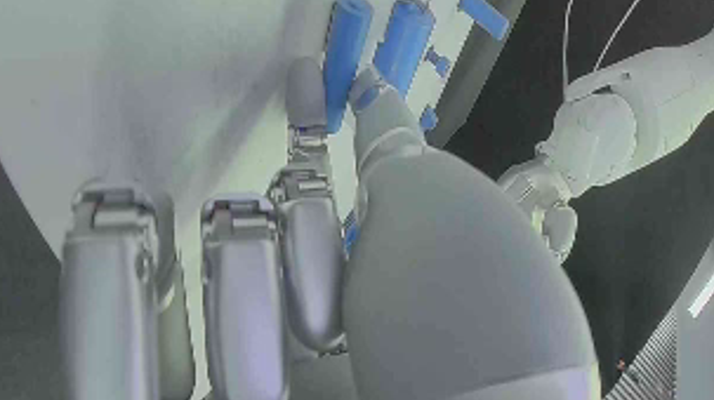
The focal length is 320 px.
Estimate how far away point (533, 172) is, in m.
0.379
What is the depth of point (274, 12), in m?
0.112
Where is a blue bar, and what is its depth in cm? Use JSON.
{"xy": [408, 29], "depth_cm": 15.0}
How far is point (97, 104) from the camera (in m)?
0.072
